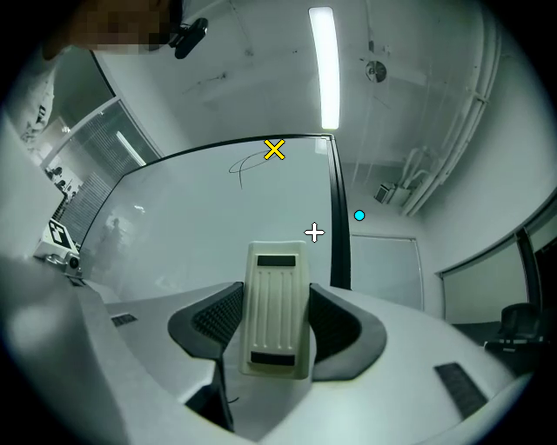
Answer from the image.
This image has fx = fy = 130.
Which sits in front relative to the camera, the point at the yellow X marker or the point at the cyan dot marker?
the point at the yellow X marker

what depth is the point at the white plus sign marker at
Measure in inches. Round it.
6 inches

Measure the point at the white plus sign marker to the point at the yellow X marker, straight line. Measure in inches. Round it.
8 inches

